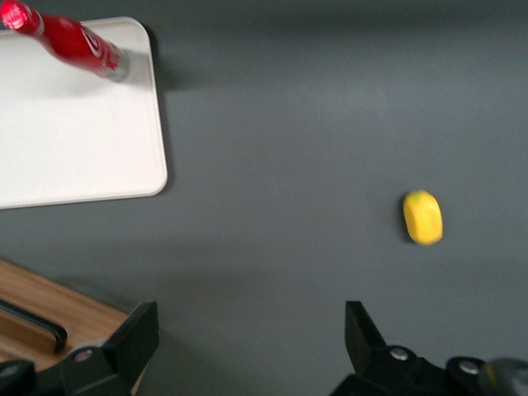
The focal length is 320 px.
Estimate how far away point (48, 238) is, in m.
0.54
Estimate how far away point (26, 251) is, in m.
0.54
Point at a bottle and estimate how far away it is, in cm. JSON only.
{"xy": [70, 41], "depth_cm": 36.1}
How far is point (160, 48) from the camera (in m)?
0.48
